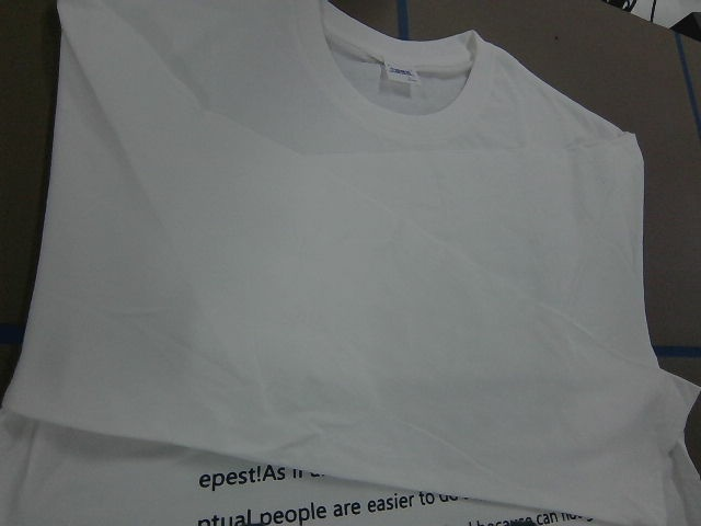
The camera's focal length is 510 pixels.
Tell me which of point [18, 191] and point [209, 149] sits nearer to the lens.
Answer:
point [18, 191]
Could you work out the distance between point [543, 31] and point [512, 503]?
Answer:
approx. 44.7 cm
Of point [498, 262] and point [543, 31], which sits deeper in the scene?
Answer:
point [543, 31]
